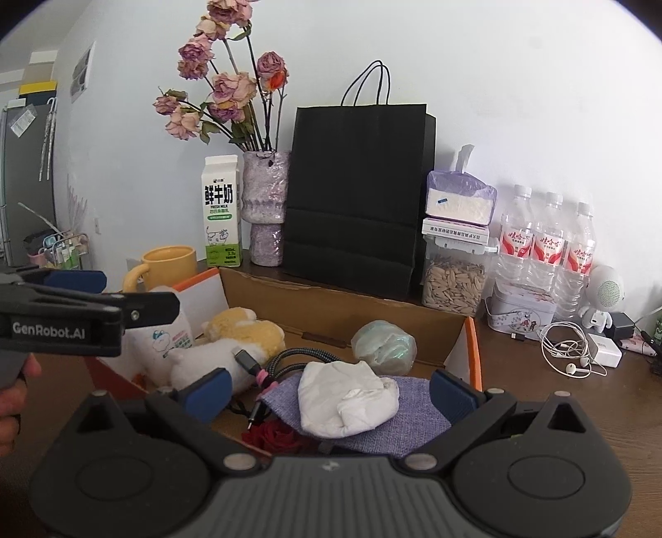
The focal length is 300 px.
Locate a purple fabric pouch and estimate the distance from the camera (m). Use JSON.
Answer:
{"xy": [410, 408], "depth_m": 0.222}

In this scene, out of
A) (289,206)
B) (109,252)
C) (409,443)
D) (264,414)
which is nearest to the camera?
(409,443)

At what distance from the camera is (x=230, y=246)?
605 mm

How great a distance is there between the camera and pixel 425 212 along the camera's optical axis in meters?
0.421

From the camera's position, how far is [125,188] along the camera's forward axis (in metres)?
1.010

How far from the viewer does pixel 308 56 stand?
20.69 inches

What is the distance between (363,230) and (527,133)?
0.356 metres

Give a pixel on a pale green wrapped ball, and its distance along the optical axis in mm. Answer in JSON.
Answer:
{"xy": [383, 344], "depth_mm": 281}

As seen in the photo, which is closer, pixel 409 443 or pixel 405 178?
pixel 409 443

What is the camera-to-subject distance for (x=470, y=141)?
45.9 centimetres

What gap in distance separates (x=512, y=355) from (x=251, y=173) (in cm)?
54.9

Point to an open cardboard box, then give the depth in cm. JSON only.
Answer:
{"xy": [331, 308], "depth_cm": 35.8}

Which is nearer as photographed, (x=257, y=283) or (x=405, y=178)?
(x=257, y=283)

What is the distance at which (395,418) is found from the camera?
212 mm

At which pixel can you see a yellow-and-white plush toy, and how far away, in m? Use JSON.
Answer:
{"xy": [244, 335], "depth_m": 0.273}

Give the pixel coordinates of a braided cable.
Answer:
(290, 358)

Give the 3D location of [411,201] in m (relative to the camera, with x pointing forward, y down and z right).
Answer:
(0.443, -0.149, 0.122)

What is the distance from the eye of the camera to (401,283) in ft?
1.623

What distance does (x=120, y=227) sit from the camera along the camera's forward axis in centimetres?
111.8

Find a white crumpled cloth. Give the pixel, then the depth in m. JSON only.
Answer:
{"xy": [346, 399], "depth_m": 0.200}

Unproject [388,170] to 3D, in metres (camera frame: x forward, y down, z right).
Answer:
(0.448, -0.201, 0.090)

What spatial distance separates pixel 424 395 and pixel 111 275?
5.366 feet

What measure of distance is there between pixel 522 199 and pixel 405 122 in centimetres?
23.6
